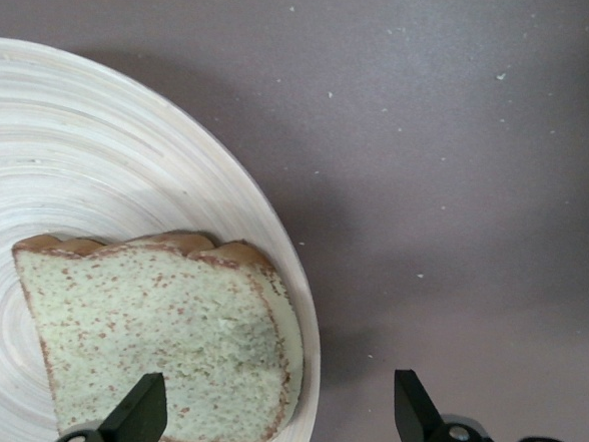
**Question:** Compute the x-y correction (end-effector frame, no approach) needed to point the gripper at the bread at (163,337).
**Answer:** 0.057 meters left / 0.009 meters up

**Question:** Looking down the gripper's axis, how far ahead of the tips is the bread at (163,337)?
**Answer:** 0.023 meters

